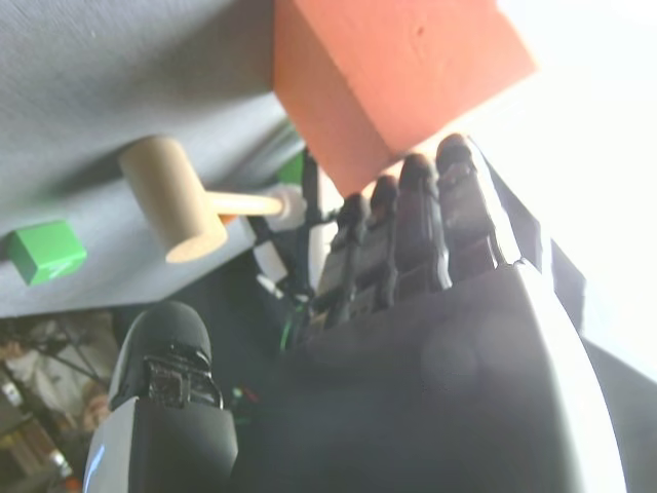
Point <265, 101> lies at roughly 258mm from the camera.
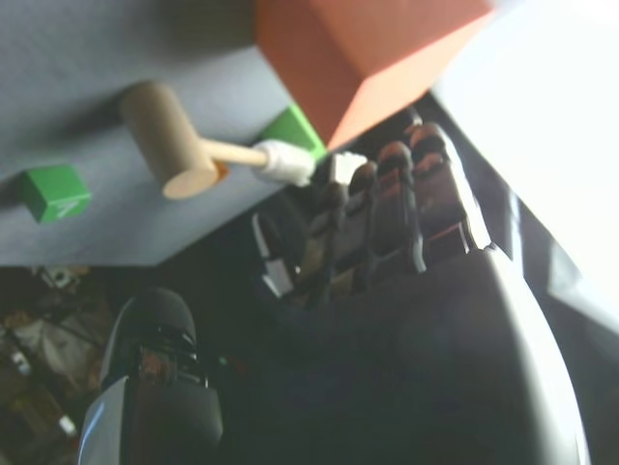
Point <92, 210> lies at roughly 341mm from the camera.
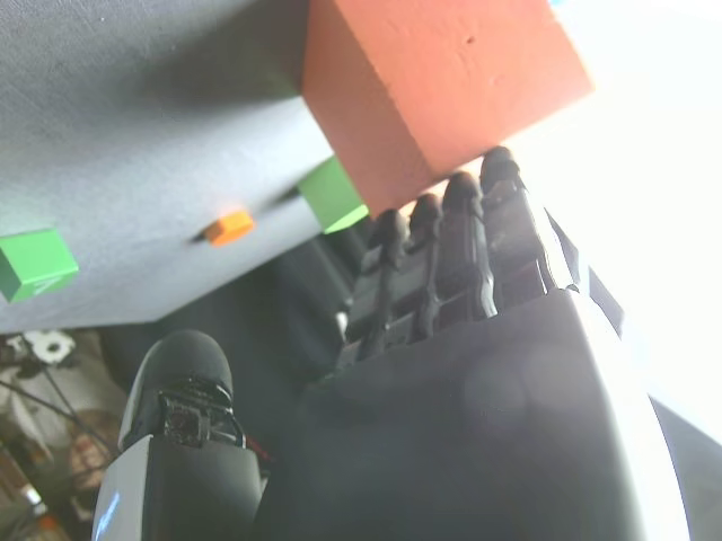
Point <232, 125> lies at roughly 238mm from the camera.
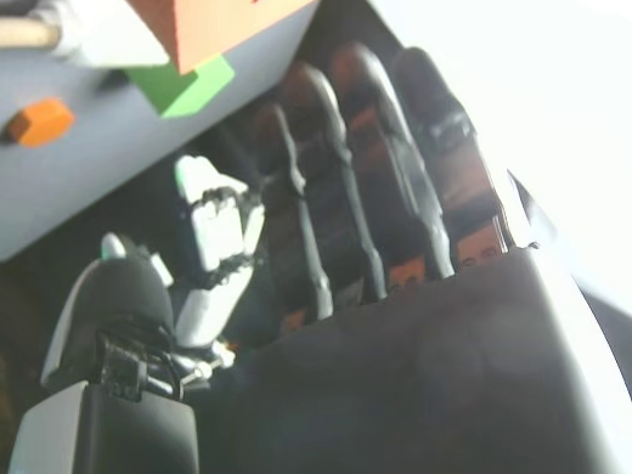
Point <1, 141> lies at roughly 379mm from the camera.
